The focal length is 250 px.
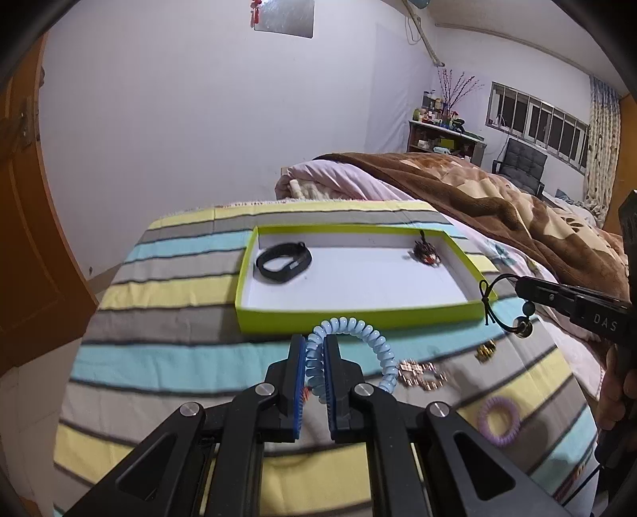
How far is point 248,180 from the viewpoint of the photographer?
129.5cm

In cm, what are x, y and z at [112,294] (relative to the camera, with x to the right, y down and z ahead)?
(-26.9, 2.2, 24.0)

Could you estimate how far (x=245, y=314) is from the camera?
202 mm

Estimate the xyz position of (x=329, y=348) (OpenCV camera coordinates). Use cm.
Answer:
(0.6, 3.2, 10.6)

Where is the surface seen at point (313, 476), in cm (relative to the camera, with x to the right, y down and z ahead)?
(-0.1, 13.7, 12.7)

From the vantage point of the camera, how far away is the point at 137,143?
0.767 meters

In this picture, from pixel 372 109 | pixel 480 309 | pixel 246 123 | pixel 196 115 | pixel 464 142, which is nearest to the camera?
pixel 480 309

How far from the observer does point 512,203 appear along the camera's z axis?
0.634m

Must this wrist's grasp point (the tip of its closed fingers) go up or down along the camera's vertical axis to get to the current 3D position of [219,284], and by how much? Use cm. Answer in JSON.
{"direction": "up", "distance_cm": 2.7}

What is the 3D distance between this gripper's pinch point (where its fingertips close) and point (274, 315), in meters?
0.080

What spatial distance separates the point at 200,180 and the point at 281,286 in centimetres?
112.8

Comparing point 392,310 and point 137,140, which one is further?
point 137,140

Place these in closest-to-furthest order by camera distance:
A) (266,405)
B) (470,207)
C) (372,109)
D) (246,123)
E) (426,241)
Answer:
(266,405) → (426,241) → (470,207) → (246,123) → (372,109)

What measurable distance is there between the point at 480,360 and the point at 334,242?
0.240 metres

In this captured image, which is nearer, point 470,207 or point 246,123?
point 470,207

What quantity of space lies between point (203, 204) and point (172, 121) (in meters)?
0.495

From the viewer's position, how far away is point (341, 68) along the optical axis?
3.906 feet

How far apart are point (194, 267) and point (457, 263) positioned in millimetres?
358

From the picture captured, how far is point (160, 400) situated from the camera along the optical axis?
157 millimetres

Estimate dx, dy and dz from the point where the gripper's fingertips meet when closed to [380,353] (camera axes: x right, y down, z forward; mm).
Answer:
(37, 8, 0)

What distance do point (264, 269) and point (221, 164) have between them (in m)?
1.131

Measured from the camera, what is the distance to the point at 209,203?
3.968 feet

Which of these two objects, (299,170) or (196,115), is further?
(196,115)

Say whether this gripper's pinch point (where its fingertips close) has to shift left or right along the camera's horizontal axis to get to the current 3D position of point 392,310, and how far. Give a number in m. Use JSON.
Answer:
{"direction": "right", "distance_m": 0.069}

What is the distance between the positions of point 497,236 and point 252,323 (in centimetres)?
63.5

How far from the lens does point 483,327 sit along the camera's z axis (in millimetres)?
235

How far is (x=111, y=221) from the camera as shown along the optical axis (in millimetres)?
863
